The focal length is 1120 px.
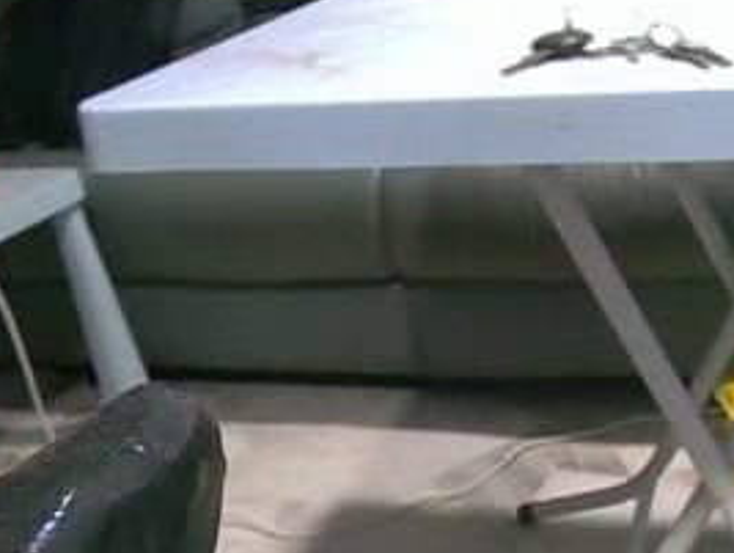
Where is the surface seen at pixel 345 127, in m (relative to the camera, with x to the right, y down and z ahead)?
(-0.011, -0.085, 0.666)

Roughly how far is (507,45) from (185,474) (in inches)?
26.73

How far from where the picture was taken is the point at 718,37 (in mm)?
680

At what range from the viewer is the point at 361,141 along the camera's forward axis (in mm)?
666

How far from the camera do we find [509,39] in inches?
29.49

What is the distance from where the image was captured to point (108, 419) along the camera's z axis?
92 mm

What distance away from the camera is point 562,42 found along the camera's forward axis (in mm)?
693

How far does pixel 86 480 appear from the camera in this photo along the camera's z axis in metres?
0.079

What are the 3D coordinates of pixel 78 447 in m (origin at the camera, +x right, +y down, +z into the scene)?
(-0.021, 0.013, 0.085)

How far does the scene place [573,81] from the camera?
24.85 inches

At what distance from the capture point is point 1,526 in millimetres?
73

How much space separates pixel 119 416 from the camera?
93 millimetres

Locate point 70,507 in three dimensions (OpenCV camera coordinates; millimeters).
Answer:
(-19, 15, 75)
